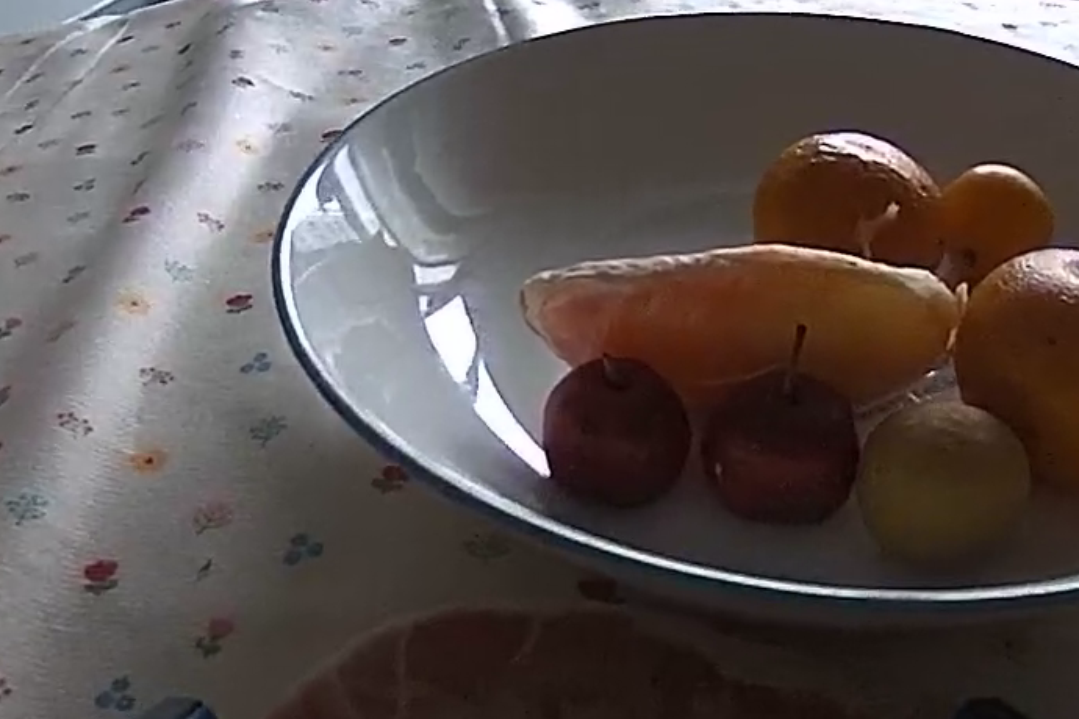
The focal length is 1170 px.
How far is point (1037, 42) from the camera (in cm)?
38.0
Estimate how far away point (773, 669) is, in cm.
15.5
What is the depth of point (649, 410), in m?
0.186
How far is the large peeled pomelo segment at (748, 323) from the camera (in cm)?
19.5
